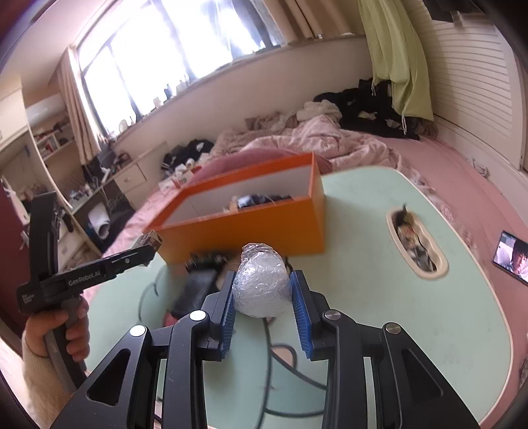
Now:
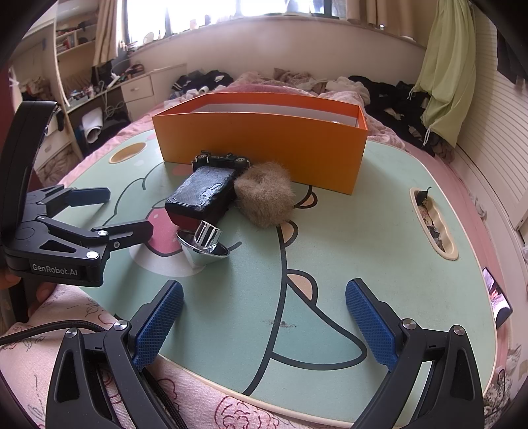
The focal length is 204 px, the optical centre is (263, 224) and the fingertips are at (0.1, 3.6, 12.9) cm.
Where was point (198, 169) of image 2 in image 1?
[190, 274]
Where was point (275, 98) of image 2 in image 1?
[240, 175]
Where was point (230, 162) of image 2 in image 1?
[212, 262]
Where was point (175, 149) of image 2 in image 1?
[171, 253]
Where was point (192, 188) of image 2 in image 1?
[186, 296]
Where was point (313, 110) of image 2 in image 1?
[275, 174]
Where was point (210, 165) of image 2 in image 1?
[198, 268]
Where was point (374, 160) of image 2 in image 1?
[346, 197]
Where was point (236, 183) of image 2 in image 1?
[217, 283]
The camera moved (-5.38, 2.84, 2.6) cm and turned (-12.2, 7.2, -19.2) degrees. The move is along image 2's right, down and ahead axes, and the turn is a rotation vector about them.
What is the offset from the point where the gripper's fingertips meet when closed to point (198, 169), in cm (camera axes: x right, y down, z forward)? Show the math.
In image 1: (190, 274)
Lens distortion: too large to triangulate
Estimated depth ≈ 16.8 cm
Right of the camera ≈ -5.7 cm
Down from the camera ≈ -4.8 cm
Offset = (right, down, depth) - fingertips = (-5.7, -4.8, 16.8) - (0.1, 3.6, 12.9) = (-5.8, -8.4, 3.9) cm
Is that point where the fingertips would close? no
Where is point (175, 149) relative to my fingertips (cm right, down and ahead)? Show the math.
In image 1: (171, 253)
Lens distortion: large, but it has little effect on this depth
With the camera's turn undone = (171, 253) rotated by (12.2, -7.2, 19.2) degrees = (140, 172)
Shift in x = 140 - 175 = -35 px
Pixels from centre = 140 - 263 = -123 px
Depth = (focal length * move right - pixels from centre * move ahead) / shift = (204 * (-5.38) - (-123) * 2.6) / (-35) = (-1097.52 - (-319.8)) / (-35) = -777.72 / (-35) = 22.2 cm
Right of the camera ≈ -10.9 cm
Down from the camera ≈ -9.3 cm
Offset = (right, down, depth) - fingertips = (-10.9, -9.3, 22.2) - (0.1, 3.6, 12.9) = (-11.0, -12.9, 9.3) cm
Is that point where the fingertips would close? no
